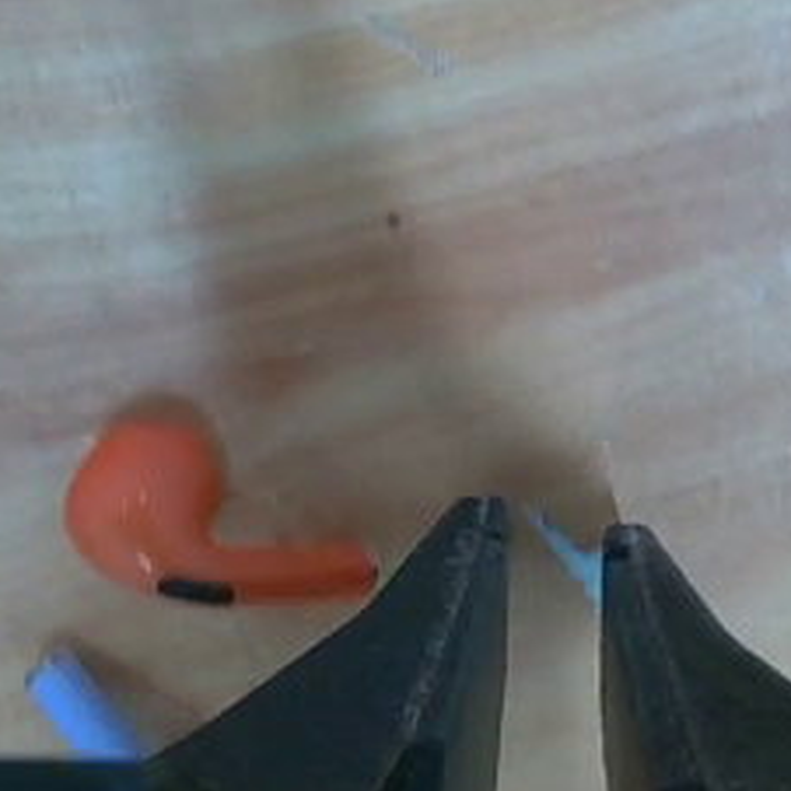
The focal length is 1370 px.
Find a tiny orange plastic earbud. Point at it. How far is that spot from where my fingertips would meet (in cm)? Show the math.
Where the fingertips would meet: at (543, 539), depth ≈ 14.9 cm
Tiny orange plastic earbud: at (145, 498), depth ≈ 14.3 cm
Ahead = object depth − fingertip depth = 14.3 − 14.9 = -0.6 cm
Right of the fingertips ≈ -4.2 cm
Down from the fingertips ≈ -0.5 cm
Total distance = √(ahead² + right² + down²) = √((-0.6)² + (-4.2)² + (-0.5)²) = 4.3 cm
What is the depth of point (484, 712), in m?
0.121
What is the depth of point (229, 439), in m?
0.145
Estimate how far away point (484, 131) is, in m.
0.138
